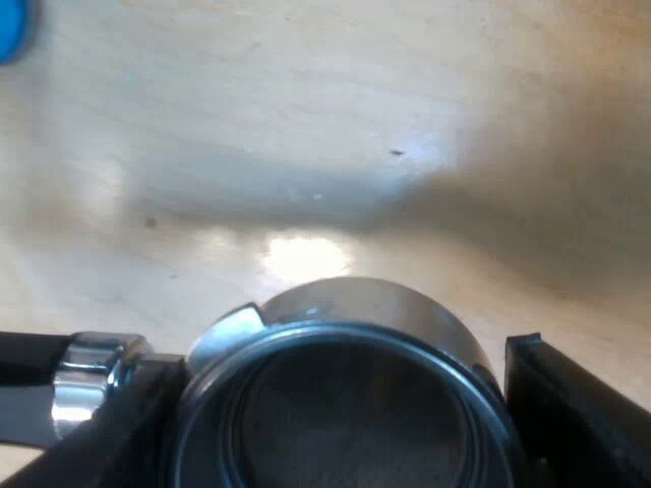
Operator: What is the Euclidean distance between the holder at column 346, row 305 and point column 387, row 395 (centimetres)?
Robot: Around 2.8 centimetres.
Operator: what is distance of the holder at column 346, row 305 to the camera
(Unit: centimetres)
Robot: It's 10.4 centimetres away.
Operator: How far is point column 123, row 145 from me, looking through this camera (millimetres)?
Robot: Roughly 241 millimetres from the viewpoint.
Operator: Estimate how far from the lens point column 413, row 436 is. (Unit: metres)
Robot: Depth: 0.125 metres.
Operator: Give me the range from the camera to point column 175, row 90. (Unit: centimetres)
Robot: Its depth is about 23.0 centimetres.
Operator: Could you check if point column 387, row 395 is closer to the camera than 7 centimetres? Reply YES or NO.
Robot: NO
